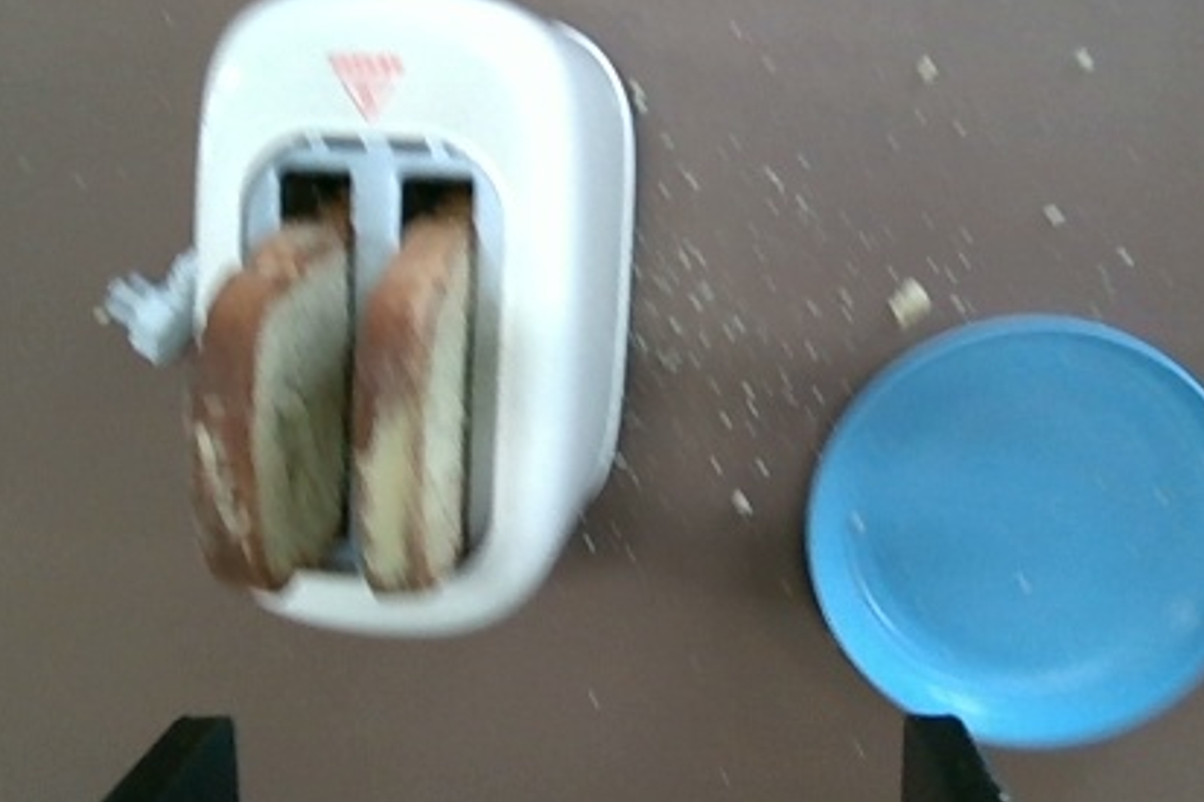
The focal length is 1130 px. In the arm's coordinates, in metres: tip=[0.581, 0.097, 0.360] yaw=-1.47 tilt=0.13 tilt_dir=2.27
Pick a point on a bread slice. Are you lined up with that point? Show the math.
Bread slice: at (269, 386)
Spot straight below the gripper: (710, 318)
Error right in the image ≈ -0.113 m
Error up in the image ≈ 0.016 m, after correcting for the viewing angle (in raw pixels, the point is below the landing spot)
Image right, in the arm's axes = (cos(yaw), sin(yaw)) = (cos(-1.47), sin(-1.47)) = (0.101, -0.995)
Image up, in the arm's axes = (-sin(yaw), cos(yaw)) = (0.995, 0.101)
Move = error right × image right + error up × image up = -0.113 × (0.101, -0.995) + 0.016 × (0.995, 0.101) = (0.005, 0.114) m
New position = tip + move = (0.581, 0.097) + (0.005, 0.114) = (0.586, 0.211) m
Distance to move = √(0.005² + 0.114²) = 0.114 m
Lined up (within 0.02 m)? 0.114 ≥ 0.02, so no
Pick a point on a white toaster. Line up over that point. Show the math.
White toaster: at (380, 94)
Spot straight below the gripper: (710, 318)
Error right in the image ≈ -0.096 m
Error up in the image ≈ 0.099 m
Image right, in the arm's axes = (cos(yaw), sin(yaw)) = (cos(-1.47), sin(-1.47)) = (0.101, -0.995)
Image up, in the arm's axes = (-sin(yaw), cos(yaw)) = (0.995, 0.101)
Move = error right × image right + error up × image up = -0.096 × (0.101, -0.995) + 0.099 × (0.995, 0.101) = (0.089, 0.106) m
New position = tip + move = (0.581, 0.097) + (0.089, 0.106) = (0.670, 0.203) m
Distance to move = √(0.089² + 0.106²) = 0.138 m
Lined up before the move (within 0.02 m)? 0.138 ≥ 0.02, so no
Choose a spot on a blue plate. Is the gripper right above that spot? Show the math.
Blue plate: at (1039, 520)
Spot straight below the gripper: (710, 318)
Error right in the image ≈ 0.151 m
Error up in the image ≈ -0.095 m
Image right, in the arm's axes = (cos(yaw), sin(yaw)) = (cos(-1.47), sin(-1.47)) = (0.101, -0.995)
Image up, in the arm's axes = (-sin(yaw), cos(yaw)) = (0.995, 0.101)
Move = error right × image right + error up × image up = 0.151 × (0.101, -0.995) + (-0.095) × (0.995, 0.101) = (-0.079, -0.160) m
New position = tip + move = (0.581, 0.097) + (-0.079, -0.160) = (0.502, -0.063) m
Distance to move = √((-0.079)² + (-0.160)²) = 0.178 m
Lined up (within 0.02 m)? 0.178 ≥ 0.02, so no
